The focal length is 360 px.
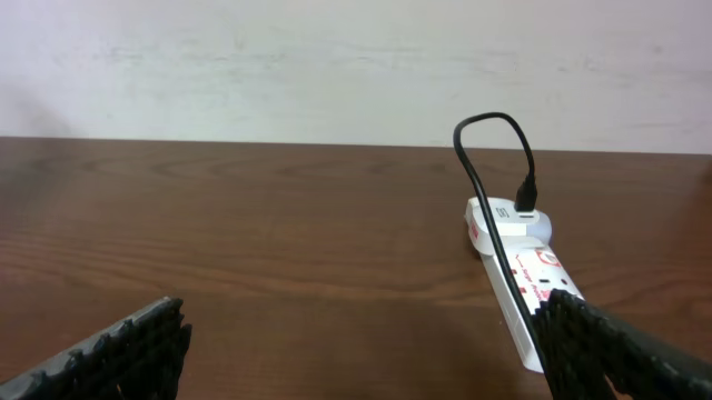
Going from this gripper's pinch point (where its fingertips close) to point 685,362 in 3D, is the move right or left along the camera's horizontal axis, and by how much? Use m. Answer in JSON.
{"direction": "right", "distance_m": 0.055}

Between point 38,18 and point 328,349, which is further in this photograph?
point 38,18

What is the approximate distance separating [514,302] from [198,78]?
543 mm

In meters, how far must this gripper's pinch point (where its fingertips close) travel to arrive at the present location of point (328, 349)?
0.197

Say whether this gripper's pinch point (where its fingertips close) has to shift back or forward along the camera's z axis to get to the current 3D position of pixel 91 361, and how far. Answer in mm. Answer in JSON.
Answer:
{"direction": "back", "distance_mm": 29}

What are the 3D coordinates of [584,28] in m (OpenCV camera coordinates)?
(0.329, -0.242, 0.508)

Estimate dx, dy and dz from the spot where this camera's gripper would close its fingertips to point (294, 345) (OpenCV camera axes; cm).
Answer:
(-4.5, 7.8, 18.2)

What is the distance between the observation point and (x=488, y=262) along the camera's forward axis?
34.1cm

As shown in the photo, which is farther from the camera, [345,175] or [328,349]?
[345,175]

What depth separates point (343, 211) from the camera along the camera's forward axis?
438mm

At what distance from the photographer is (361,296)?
0.321 meters

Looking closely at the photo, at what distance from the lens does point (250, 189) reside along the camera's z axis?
48.4 cm

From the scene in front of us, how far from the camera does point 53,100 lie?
60.0 cm

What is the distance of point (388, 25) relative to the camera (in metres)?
0.523

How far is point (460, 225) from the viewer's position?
1.355ft

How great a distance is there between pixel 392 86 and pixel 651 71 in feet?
1.256

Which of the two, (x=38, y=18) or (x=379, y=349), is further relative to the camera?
(x=38, y=18)

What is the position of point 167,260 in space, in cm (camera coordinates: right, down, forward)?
(-18.7, 6.3, 36.3)

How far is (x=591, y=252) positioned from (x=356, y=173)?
0.300 metres

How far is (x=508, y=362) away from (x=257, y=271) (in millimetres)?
229

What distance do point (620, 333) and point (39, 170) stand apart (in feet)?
2.294

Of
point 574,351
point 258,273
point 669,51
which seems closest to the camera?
point 574,351

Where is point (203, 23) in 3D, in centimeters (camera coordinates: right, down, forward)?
(-22.1, -25.8, 52.9)

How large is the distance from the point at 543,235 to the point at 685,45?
1.419ft

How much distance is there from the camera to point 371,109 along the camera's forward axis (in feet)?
1.931

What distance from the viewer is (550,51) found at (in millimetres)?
527

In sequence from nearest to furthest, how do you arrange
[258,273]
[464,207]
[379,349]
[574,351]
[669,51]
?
[574,351], [379,349], [258,273], [464,207], [669,51]
